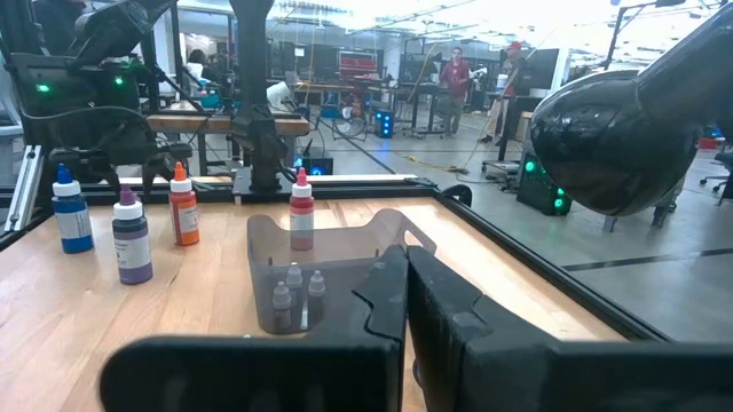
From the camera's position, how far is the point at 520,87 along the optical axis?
390.8 centimetres

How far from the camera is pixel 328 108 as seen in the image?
4514 mm

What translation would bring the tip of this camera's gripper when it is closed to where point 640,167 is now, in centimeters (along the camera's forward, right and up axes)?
(17.8, 20.4, 5.0)

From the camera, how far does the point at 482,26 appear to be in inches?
171.38

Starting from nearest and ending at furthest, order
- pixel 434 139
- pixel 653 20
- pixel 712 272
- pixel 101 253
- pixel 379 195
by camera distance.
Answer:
pixel 101 253 → pixel 379 195 → pixel 712 272 → pixel 653 20 → pixel 434 139

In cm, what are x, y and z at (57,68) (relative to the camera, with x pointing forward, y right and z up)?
(48.3, -40.8, 18.4)

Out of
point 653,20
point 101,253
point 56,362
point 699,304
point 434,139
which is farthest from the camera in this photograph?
point 434,139

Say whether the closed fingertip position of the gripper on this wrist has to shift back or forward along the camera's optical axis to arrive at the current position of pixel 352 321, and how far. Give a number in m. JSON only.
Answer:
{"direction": "back", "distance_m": 0.045}

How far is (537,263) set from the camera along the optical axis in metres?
0.54

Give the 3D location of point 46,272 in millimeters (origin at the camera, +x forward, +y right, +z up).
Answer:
(461, -404, -83)

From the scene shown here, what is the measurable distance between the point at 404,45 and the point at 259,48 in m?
4.20

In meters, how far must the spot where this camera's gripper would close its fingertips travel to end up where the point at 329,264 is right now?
0.28

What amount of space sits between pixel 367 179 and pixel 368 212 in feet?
0.59

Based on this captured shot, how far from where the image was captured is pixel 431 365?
0.08 m

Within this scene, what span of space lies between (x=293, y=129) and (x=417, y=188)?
546 millimetres

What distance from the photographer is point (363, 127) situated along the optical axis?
464.3 centimetres

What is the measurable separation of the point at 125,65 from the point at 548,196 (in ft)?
10.50

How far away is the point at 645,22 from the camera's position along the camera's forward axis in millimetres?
3357

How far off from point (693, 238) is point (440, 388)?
369.9cm

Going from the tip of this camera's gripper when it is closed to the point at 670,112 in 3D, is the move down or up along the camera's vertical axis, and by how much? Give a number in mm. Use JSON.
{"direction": "up", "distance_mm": 87}

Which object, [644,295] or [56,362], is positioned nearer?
[56,362]

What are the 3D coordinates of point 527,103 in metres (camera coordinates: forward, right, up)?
(3.754, 1.636, 1.058)

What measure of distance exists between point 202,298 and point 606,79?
46.2 cm

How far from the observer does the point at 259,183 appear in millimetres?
756

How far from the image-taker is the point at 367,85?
4504 millimetres

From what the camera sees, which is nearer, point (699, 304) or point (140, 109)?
point (140, 109)

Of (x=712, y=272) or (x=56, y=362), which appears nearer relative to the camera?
(x=56, y=362)
